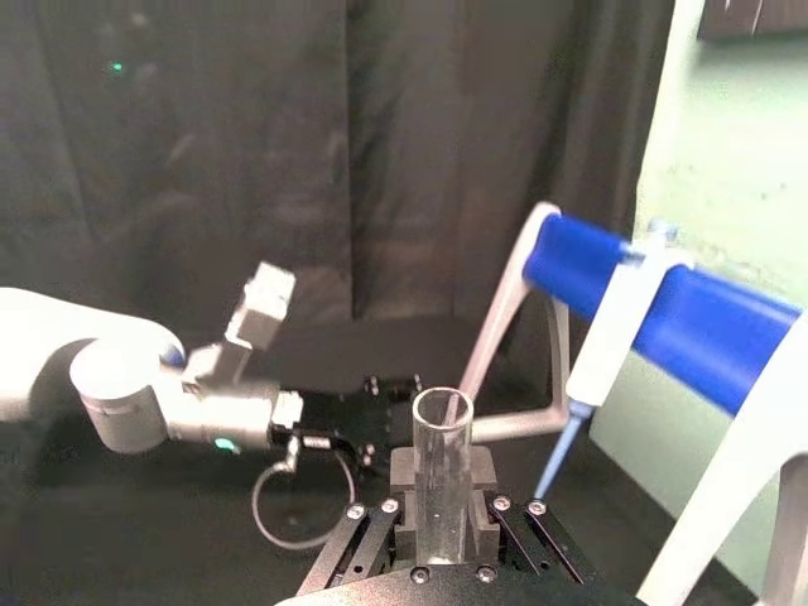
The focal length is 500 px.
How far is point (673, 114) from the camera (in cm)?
77.8
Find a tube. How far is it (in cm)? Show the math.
Pixel: (442, 409)
Edges: (415, 476), (470, 476)
Size in pixels = 470 - 415 = 55 px
Real size ≈ 1.5 cm
Depth = focal length * real size / size in pixels = 500 * 1.5 / 55 = 13.6 cm
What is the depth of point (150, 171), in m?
0.69
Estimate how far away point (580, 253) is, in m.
0.44
